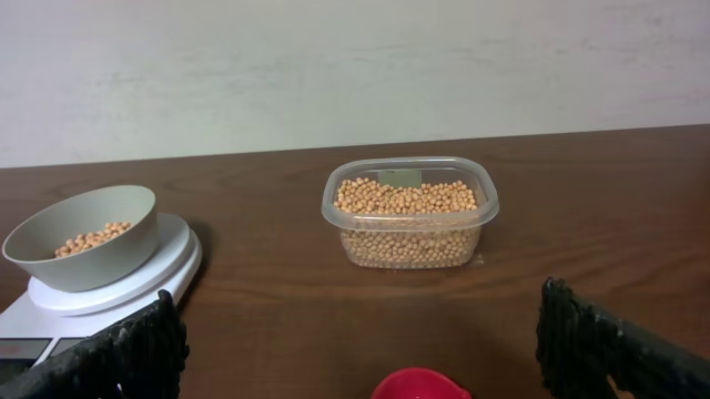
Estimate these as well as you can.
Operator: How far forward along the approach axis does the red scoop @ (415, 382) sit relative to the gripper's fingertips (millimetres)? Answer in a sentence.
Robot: Along the gripper's pointing direction, the red scoop @ (415, 382) lies ahead of the fingertips by 80 mm.
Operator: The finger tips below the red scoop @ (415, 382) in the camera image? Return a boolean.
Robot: False.
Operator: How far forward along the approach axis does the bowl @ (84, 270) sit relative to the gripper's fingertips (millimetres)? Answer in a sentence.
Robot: Along the gripper's pointing direction, the bowl @ (84, 270) lies ahead of the fingertips by 163 mm.
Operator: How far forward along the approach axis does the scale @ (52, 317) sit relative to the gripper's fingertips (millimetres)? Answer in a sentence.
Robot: Along the gripper's pointing direction, the scale @ (52, 317) lies ahead of the fingertips by 163 mm.
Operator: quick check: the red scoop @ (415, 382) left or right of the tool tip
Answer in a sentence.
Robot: The lateral correction needed for the red scoop @ (415, 382) is to the right.
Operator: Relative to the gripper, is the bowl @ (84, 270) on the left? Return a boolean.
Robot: True
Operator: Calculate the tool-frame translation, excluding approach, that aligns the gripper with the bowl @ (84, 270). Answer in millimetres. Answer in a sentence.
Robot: In the gripper frame, pointing the fingers straight at the bowl @ (84, 270) calls for a shift of 215 mm to the left and 102 mm down.
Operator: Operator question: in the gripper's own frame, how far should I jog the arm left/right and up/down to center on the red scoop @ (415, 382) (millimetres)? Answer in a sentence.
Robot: To line the gripper up with the red scoop @ (415, 382) in its own frame, it should move 38 mm to the right and 122 mm down.
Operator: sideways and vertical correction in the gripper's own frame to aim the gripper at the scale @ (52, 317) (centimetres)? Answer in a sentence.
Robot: The sideways and vertical offset from the gripper's axis to the scale @ (52, 317) is 25.9 cm to the left and 15.1 cm down.
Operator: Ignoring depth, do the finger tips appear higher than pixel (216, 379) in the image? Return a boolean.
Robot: True.
